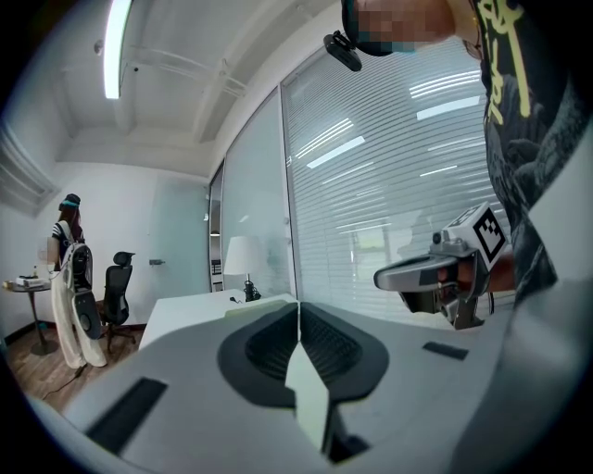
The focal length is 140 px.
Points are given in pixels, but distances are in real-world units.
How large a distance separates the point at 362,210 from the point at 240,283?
104.4 centimetres

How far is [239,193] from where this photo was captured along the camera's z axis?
3.793 feet

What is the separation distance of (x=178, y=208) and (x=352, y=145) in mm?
2607

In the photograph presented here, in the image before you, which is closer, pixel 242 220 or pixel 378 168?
pixel 378 168

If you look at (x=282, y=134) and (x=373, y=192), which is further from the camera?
(x=282, y=134)

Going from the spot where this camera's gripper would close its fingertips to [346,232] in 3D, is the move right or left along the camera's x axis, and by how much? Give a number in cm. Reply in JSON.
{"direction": "right", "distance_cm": 17.2}

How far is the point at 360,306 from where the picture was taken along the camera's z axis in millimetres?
427

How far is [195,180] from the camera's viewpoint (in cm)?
218.9

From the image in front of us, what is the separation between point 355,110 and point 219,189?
93.68 inches

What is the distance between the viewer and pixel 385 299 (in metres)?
0.372

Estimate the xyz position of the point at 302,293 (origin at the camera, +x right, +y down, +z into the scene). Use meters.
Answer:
(0.030, 0.273, 0.618)

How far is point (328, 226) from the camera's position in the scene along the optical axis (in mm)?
535

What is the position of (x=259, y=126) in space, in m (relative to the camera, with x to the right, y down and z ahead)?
(-0.313, -0.935, 1.021)

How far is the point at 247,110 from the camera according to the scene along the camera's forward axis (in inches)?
50.13

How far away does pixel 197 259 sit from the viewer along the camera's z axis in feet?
6.589

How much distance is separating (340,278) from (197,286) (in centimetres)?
235.1

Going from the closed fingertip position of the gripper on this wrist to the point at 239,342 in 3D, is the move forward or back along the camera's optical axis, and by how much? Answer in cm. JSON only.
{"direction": "back", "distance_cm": 5.6}

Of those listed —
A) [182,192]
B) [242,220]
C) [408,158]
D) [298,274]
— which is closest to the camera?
[408,158]

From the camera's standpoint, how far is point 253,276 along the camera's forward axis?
2.984ft

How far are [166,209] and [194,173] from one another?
877 millimetres

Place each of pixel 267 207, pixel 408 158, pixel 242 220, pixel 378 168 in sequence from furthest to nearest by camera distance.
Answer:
pixel 242 220, pixel 267 207, pixel 378 168, pixel 408 158

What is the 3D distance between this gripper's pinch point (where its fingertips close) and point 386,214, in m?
0.404

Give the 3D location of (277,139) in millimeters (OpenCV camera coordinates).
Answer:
(-121, -617, 807)

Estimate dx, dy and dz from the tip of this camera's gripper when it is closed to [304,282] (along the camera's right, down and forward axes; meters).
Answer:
(0.029, 0.168, 0.504)

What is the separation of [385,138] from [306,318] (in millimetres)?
562

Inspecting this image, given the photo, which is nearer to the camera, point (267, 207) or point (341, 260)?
point (341, 260)

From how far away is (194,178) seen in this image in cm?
217.9
